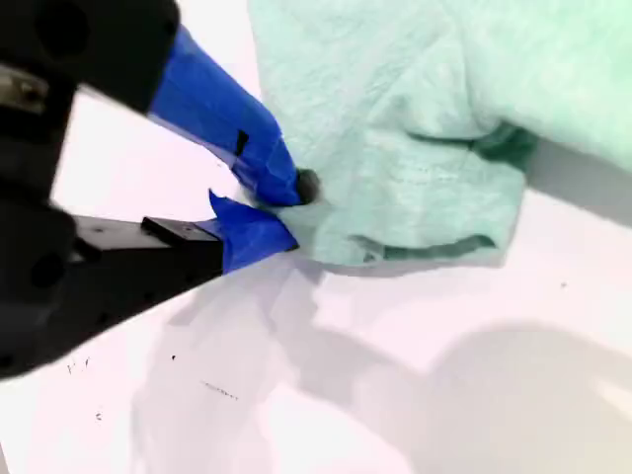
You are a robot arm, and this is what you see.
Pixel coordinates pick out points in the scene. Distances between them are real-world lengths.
How far would I have to move to get from the point at x=549, y=171 to the point at x=551, y=227 in a straight line?
13 millimeters
Quick one: depth of the point at x=549, y=171?
88 millimeters
depth from camera for the point at x=551, y=227
86 millimeters
depth from camera for the point at x=328, y=113
114 millimeters
